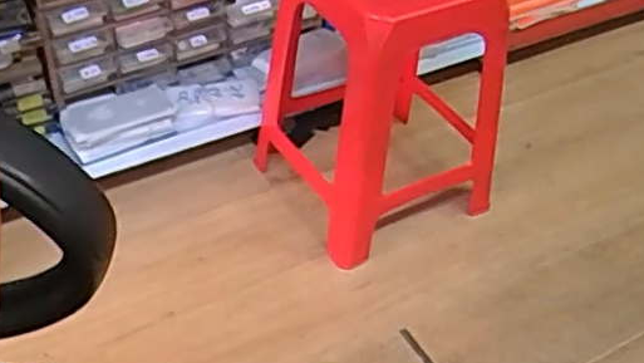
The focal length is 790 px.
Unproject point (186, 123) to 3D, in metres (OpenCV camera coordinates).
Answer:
(-0.236, -0.100, 1.379)

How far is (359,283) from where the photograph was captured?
4.238 feet

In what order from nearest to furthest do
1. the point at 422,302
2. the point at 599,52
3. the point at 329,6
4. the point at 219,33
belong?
1. the point at 329,6
2. the point at 422,302
3. the point at 219,33
4. the point at 599,52

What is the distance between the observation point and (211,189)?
4.765ft

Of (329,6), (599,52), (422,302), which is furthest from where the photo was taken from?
(599,52)

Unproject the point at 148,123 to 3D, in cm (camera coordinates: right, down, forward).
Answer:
(-29.4, -9.8, 134.5)

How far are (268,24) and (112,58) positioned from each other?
30.1 centimetres

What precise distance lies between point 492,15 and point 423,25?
0.102 meters

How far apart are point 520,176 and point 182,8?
693 millimetres

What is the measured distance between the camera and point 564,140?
5.097ft

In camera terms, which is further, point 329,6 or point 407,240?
point 407,240

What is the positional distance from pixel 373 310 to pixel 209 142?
0.408 m

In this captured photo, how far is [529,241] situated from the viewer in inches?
53.83

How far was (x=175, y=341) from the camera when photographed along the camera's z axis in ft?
3.925

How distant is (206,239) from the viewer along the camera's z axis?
1.343 metres

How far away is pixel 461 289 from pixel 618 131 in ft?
1.762

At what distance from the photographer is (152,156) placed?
4.532 feet

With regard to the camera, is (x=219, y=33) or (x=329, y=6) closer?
(x=329, y=6)

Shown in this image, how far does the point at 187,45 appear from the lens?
1394 millimetres

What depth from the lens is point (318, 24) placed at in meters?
1.501

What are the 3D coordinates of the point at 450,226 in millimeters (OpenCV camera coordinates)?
(221, 78, 1377)

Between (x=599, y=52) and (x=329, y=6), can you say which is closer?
(x=329, y=6)

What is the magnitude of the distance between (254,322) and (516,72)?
2.789 ft
